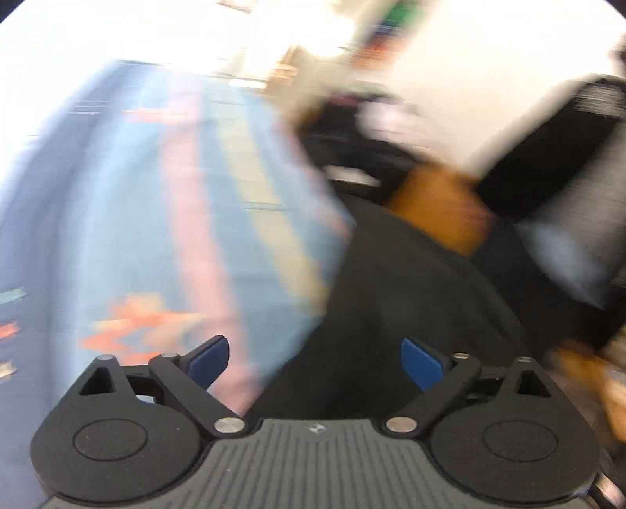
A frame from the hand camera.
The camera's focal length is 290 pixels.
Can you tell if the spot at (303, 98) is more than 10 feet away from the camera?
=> No
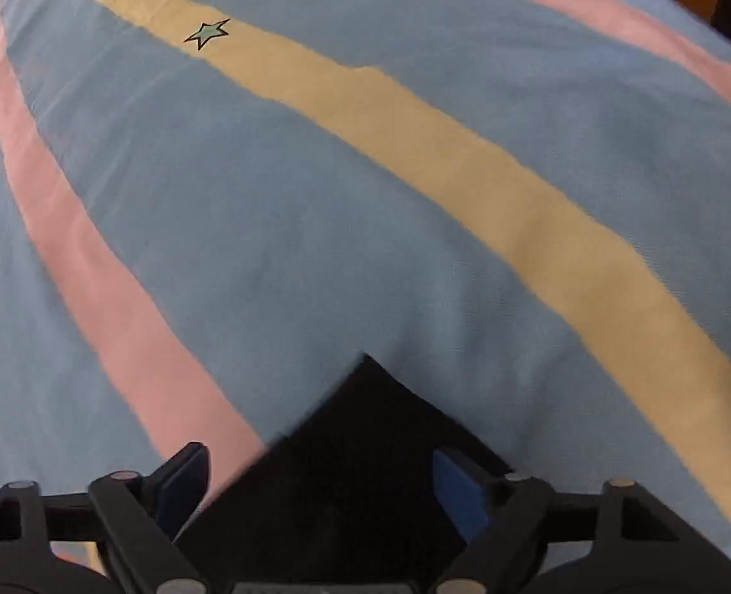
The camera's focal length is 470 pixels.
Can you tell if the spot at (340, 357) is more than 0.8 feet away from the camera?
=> No
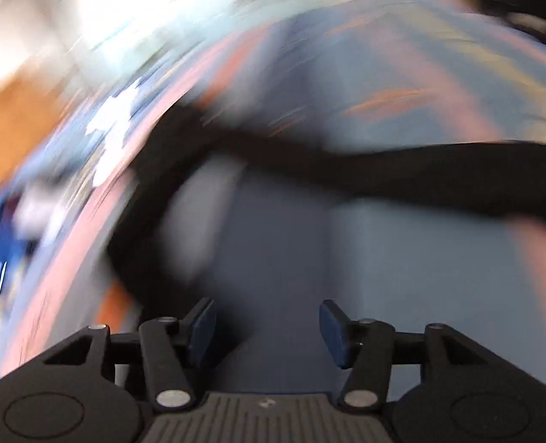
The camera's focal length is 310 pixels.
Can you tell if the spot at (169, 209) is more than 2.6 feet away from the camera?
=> No
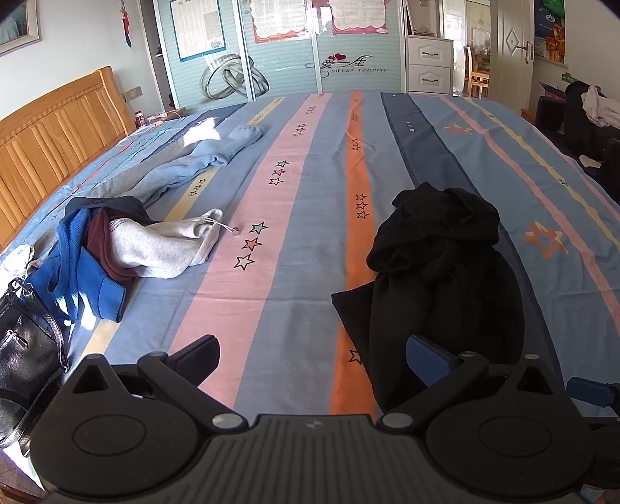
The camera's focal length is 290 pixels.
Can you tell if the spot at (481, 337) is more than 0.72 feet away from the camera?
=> Yes
